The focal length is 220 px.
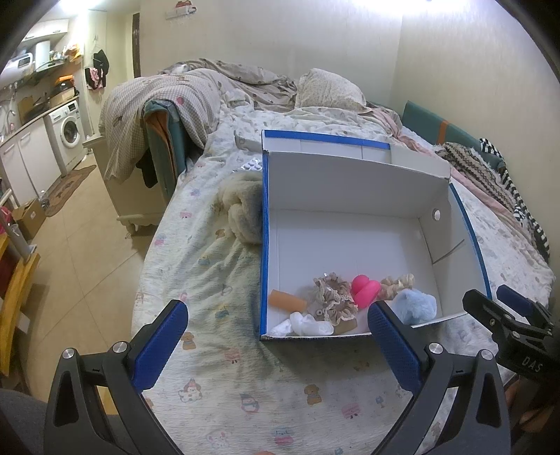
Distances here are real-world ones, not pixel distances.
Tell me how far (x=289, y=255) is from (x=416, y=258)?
0.243m

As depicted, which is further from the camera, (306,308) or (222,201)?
(222,201)

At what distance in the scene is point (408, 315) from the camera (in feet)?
0.740

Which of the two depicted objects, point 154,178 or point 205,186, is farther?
point 154,178

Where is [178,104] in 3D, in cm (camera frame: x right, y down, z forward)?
(-24.1, -32.5, 41.0)

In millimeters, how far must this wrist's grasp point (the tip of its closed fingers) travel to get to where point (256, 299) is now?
177

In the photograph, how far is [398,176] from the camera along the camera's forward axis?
0.299 m

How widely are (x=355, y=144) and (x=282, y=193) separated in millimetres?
298

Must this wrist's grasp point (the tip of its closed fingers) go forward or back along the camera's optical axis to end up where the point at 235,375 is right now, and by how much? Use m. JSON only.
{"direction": "forward", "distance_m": 0.093}

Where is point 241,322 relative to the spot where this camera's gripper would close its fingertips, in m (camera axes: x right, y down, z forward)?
(-0.048, 0.078, 0.140)

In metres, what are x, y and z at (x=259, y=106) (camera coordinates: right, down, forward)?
(-0.106, -0.747, 1.063)

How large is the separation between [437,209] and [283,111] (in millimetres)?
999

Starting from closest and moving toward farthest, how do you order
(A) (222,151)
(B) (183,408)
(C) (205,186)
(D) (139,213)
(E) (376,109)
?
(B) (183,408) < (C) (205,186) < (A) (222,151) < (D) (139,213) < (E) (376,109)

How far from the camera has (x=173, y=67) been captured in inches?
29.79

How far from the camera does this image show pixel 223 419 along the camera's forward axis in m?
0.179

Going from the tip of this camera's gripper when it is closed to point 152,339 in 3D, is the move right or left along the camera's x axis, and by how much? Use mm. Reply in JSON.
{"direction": "left", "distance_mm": 50}

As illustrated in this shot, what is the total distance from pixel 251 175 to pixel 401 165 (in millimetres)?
376

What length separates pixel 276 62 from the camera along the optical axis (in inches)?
47.57

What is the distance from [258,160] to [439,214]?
480 mm

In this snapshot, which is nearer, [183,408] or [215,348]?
[183,408]

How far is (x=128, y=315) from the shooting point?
70.9cm

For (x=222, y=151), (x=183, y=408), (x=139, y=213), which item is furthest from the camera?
(x=139, y=213)

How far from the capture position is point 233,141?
0.582 meters

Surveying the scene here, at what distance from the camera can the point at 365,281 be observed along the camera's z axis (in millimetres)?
291

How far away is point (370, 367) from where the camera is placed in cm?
23.7

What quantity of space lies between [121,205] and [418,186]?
3.659ft

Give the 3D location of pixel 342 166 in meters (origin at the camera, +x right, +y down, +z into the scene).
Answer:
(0.094, -0.104, 0.289)
